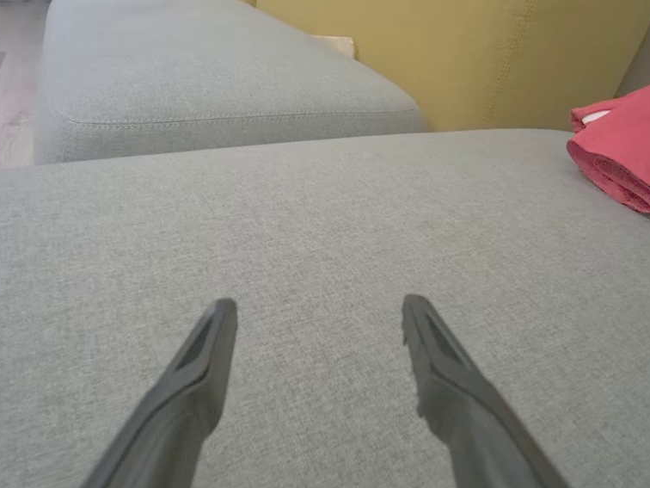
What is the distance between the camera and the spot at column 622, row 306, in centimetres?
Roughly 22.9 cm from the viewpoint.

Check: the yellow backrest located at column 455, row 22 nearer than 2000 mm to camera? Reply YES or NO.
YES

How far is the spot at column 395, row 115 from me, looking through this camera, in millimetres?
Approximately 654 mm.

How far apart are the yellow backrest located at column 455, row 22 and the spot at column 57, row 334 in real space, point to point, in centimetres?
They're about 71.0 cm apart.

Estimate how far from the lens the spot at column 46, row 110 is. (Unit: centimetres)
The spot at column 46, row 110 sits about 51.2 cm away.

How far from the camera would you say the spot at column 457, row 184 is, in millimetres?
That's 328 mm.

